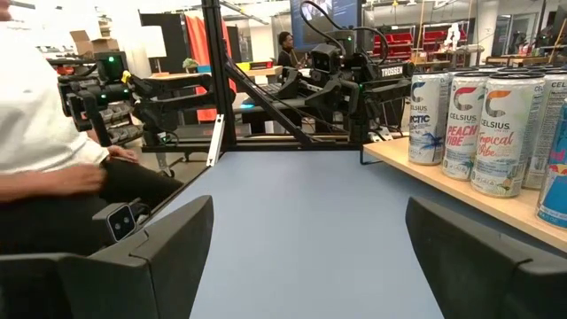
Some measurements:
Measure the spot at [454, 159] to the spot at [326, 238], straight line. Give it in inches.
Just about 9.2 inches.
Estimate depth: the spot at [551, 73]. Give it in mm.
The spot at [551, 73] sits about 355 millimetres away.
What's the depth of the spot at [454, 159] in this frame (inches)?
It's 17.4 inches away.
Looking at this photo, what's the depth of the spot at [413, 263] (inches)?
The camera is 14.6 inches from the spot at [413, 263].
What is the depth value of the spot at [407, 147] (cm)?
The depth is 63.7 centimetres.
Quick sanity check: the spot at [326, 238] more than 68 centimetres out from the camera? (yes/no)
no
